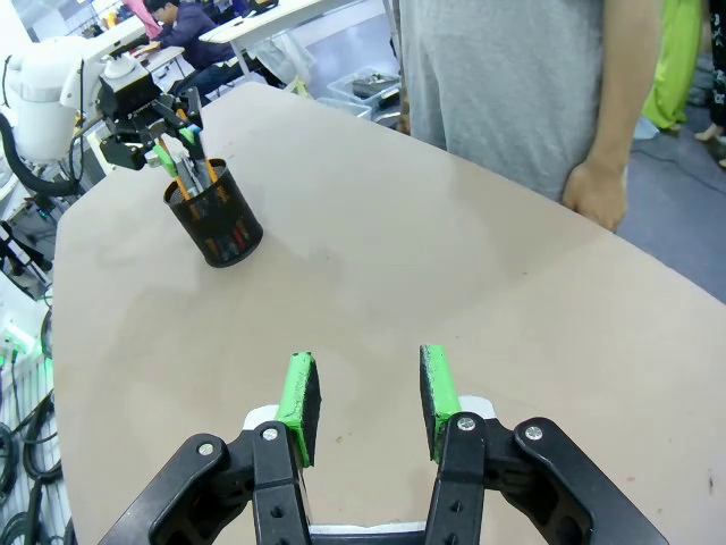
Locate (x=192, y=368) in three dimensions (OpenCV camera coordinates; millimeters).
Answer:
(-171, 86, 379)

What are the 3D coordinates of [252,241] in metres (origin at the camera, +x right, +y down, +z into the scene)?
(-0.130, -0.047, 0.467)

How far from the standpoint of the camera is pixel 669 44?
1.249 metres

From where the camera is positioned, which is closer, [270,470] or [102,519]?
[270,470]

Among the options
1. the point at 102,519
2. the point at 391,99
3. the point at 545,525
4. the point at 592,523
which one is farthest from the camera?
the point at 391,99

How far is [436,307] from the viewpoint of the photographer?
34.7 cm

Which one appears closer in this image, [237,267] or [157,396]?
[157,396]

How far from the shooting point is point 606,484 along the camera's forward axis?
2.94 inches

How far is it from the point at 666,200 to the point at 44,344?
6.807 ft

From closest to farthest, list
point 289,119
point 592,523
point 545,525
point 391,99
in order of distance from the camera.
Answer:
point 592,523, point 545,525, point 289,119, point 391,99

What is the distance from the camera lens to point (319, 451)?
0.292 metres

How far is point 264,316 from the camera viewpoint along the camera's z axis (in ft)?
1.299

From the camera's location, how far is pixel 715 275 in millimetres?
1067

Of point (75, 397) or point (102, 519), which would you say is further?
point (75, 397)

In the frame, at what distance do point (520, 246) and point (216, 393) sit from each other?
31.1 centimetres

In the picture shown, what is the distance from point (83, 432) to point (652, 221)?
68.50 inches

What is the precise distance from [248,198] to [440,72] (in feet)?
1.008

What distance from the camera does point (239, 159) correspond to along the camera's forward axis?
2.083ft

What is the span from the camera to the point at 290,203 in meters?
0.507

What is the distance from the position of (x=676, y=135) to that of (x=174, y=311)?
222.2 cm

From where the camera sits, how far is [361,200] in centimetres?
47.0

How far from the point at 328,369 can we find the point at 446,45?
1.295ft

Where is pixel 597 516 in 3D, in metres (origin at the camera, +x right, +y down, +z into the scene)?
(0.049, 0.050, 0.067)
